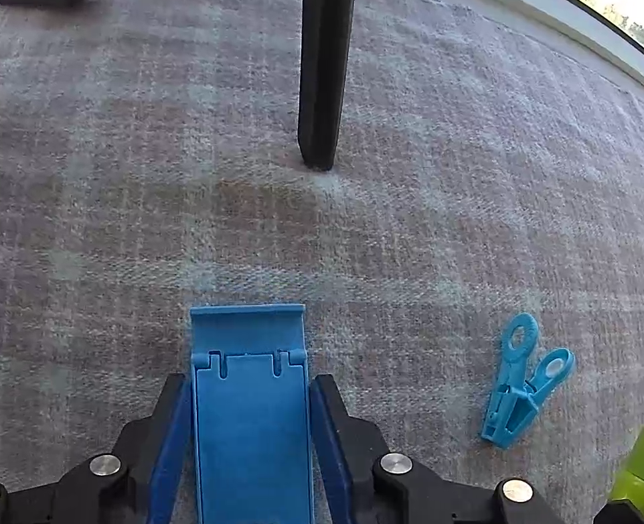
Query: What's the camera depth reading for the checked carpet seen at (x=493, y=200)?
A. 0.114 m
B. 0.287 m
C. 0.181 m
Result: C
Query: Estimate the distance that separates the black tripod leg seen at (x=326, y=25) and the flat blue phone stand seen at (x=252, y=441).
A. 0.064 m
B. 0.031 m
C. 0.135 m
Result: C
Query: Please report the distance between the lens and the black tripod leg seen at (x=326, y=25).
A. 0.123 m
B. 0.065 m
Result: A
